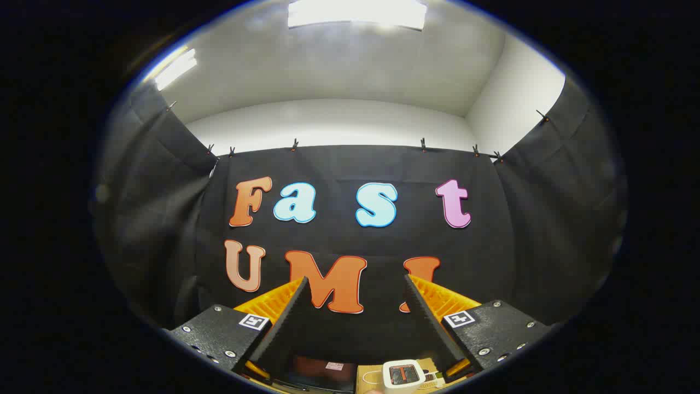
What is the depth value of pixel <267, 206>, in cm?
about 82.2 centimeters
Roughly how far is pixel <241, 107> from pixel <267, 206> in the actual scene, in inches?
about 81.4 inches
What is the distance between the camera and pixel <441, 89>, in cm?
about 148.3 centimeters
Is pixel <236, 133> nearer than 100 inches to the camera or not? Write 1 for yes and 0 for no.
1
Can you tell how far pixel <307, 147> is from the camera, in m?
about 0.960 meters
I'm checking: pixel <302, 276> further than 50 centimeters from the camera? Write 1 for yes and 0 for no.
1
